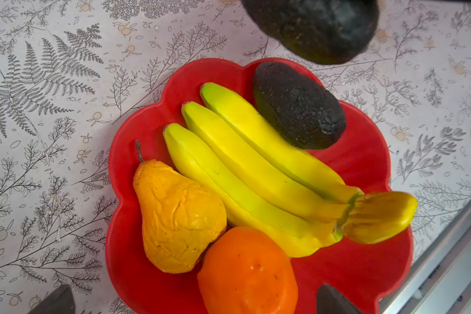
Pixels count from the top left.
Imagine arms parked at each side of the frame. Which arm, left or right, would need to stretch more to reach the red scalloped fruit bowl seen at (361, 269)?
left

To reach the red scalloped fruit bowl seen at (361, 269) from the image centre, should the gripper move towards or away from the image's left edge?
away from

